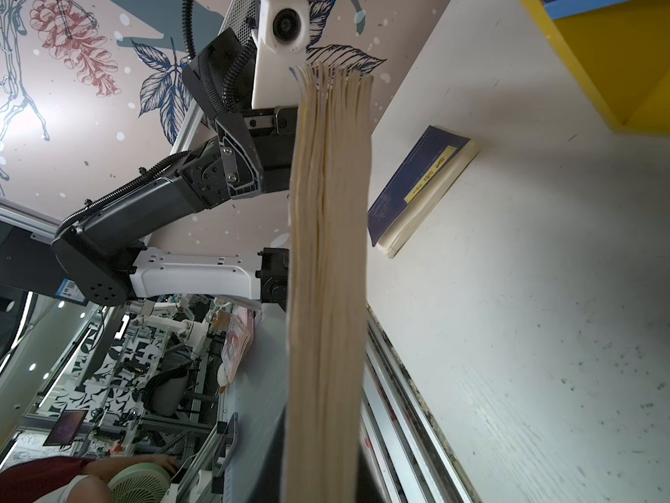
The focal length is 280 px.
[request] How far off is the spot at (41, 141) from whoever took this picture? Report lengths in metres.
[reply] 0.558 m
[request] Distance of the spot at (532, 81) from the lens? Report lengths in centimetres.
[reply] 35.7 cm
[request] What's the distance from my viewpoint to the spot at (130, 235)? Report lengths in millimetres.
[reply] 361 mm
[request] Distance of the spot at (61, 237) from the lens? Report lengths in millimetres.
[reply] 330 mm
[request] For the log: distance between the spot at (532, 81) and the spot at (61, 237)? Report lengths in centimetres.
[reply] 61.1 cm
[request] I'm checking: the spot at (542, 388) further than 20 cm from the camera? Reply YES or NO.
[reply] YES
